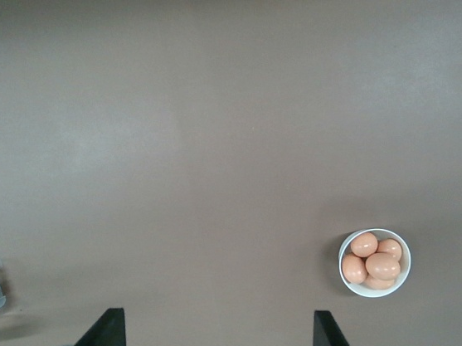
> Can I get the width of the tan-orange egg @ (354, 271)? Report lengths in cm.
3.7 centimetres
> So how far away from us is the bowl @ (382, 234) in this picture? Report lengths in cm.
54.0 centimetres
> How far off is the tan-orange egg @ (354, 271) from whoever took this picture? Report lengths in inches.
20.5 inches
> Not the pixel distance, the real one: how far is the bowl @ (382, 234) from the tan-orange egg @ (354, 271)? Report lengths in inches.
3.3 inches
